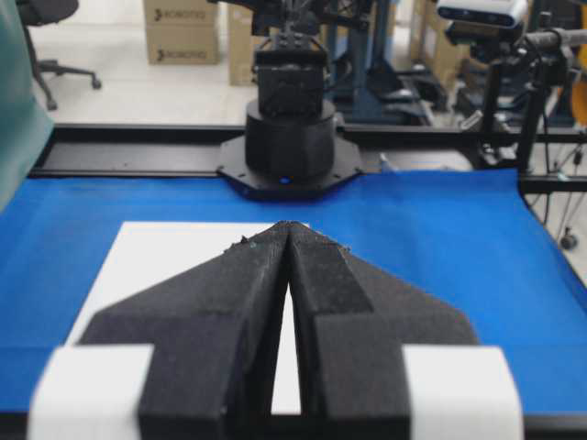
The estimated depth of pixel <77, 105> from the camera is 134.8 inches.
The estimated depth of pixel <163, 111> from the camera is 132.9 inches.
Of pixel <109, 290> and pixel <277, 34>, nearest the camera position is pixel <109, 290>.
